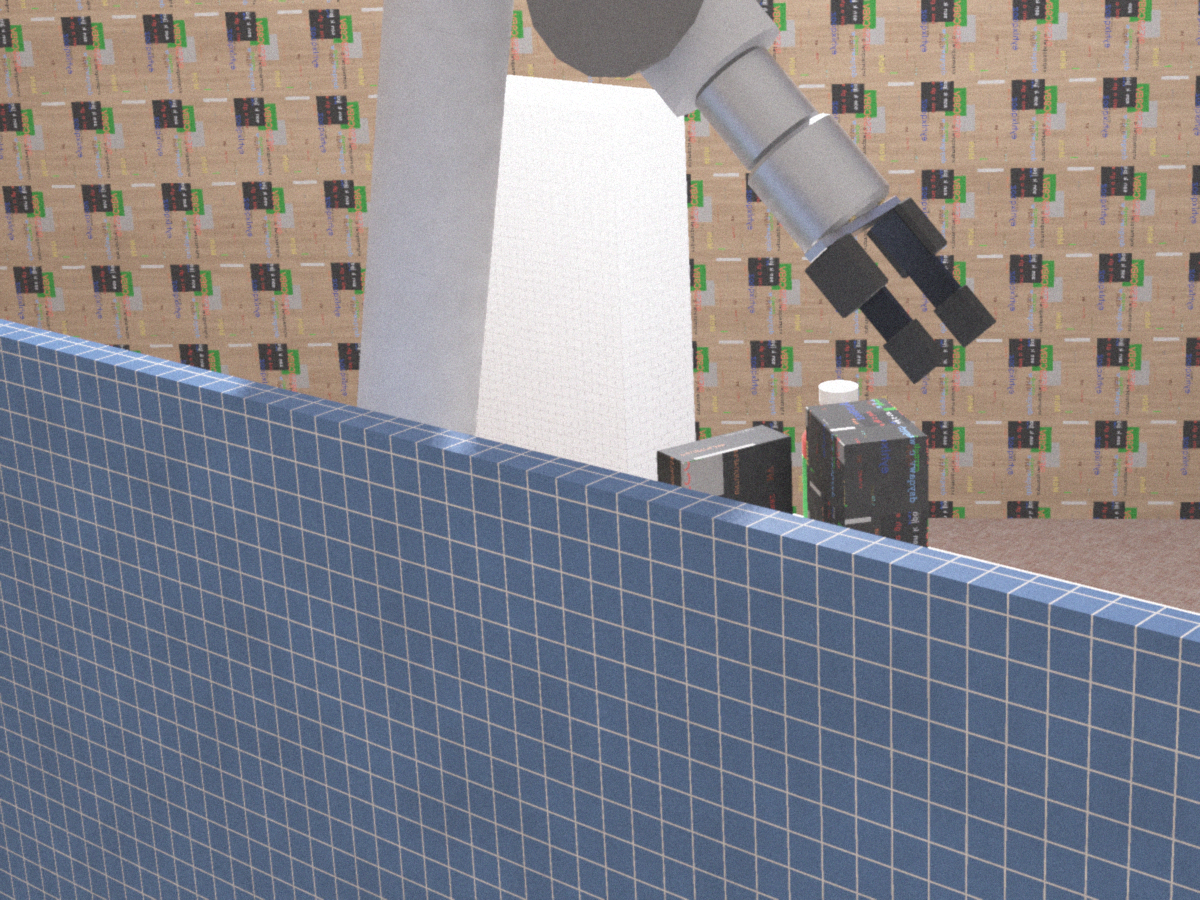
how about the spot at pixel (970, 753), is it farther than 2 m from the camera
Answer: No.
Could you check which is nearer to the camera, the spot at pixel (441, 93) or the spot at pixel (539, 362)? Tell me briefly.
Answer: The spot at pixel (441, 93), it seems.
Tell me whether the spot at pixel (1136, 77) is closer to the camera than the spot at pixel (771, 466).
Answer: No.
